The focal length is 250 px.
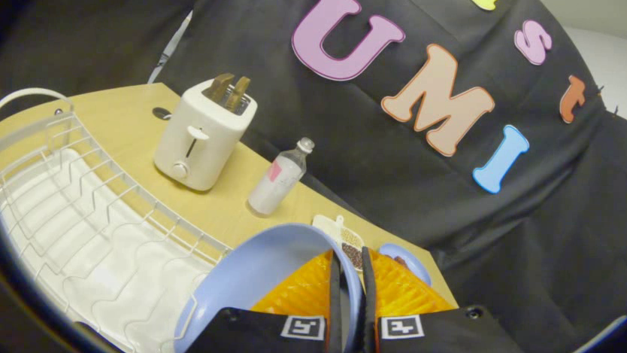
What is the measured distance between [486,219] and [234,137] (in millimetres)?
963

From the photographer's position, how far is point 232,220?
441 millimetres

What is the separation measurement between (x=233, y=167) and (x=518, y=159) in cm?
98.8

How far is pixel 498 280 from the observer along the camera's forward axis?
2.469 feet

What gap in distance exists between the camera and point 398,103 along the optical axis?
2.282 ft

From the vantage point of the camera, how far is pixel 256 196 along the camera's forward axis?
46.5 cm

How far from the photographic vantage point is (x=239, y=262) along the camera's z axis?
0.214m

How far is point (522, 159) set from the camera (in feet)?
2.307

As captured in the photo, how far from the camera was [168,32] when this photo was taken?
58.7 cm

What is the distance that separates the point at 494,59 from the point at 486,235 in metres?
0.807

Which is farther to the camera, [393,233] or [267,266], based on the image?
[393,233]

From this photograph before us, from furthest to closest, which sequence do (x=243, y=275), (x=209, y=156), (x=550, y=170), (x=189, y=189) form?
(x=550, y=170)
(x=189, y=189)
(x=209, y=156)
(x=243, y=275)

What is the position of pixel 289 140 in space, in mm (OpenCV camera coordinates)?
(-78, -132, 787)

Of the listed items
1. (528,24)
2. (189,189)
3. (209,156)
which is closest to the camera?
(209,156)

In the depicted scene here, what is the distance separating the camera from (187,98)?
1.130 feet

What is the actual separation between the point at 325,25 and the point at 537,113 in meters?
0.884

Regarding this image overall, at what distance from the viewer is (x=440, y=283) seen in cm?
61.6

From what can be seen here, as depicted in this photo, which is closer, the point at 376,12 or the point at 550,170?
the point at 376,12

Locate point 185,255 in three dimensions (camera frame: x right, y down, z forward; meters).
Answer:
(-0.182, 0.128, 0.293)

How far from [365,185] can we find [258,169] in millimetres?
371

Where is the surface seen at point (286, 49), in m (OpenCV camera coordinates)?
(-0.098, -0.445, 0.667)

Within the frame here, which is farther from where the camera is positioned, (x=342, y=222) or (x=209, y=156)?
(x=342, y=222)

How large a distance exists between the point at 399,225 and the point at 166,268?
79.0 centimetres
